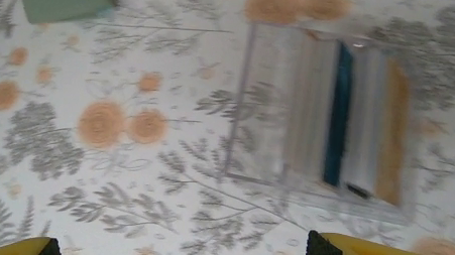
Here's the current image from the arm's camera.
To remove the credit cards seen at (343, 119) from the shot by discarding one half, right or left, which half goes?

Right

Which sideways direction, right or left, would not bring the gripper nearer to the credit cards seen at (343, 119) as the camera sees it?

Left

